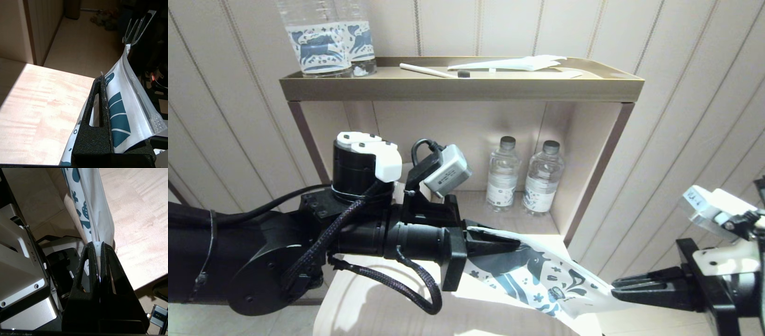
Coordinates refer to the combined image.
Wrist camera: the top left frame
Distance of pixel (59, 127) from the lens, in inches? 11.1 in.
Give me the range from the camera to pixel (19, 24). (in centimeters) 28.6 cm.
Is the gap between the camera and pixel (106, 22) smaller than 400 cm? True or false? True.
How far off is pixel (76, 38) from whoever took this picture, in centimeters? 166.6 cm.
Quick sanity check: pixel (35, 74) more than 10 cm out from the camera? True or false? True.
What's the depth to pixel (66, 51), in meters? 1.517 m.
